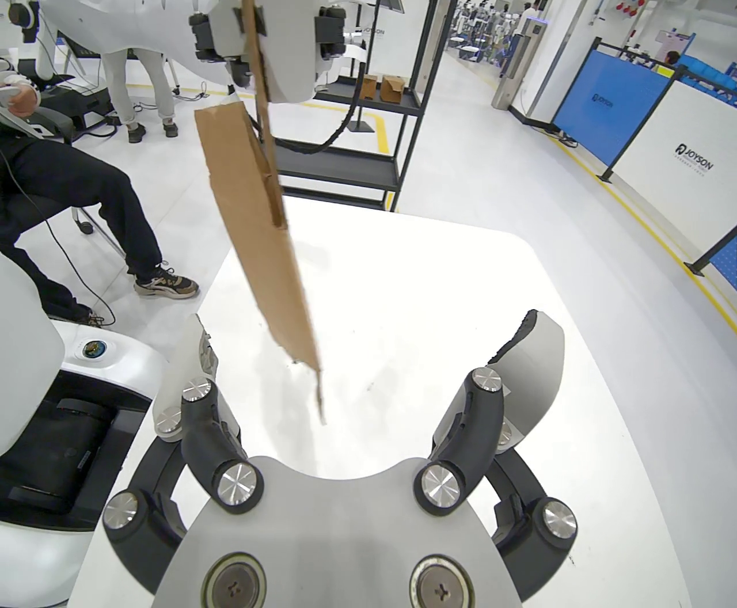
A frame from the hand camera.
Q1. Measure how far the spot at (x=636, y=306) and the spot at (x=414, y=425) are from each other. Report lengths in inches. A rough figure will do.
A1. 84

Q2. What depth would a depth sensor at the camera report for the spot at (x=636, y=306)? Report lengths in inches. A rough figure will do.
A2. 61

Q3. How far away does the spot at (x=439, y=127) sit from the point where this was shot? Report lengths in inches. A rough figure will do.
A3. 119

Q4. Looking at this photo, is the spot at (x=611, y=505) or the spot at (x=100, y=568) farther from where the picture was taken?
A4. spot at (x=611, y=505)

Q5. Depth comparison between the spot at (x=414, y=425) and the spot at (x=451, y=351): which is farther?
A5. spot at (x=451, y=351)

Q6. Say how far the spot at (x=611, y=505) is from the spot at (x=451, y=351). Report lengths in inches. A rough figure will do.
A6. 10

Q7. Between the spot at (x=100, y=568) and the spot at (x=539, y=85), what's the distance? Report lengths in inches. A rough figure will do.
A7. 196

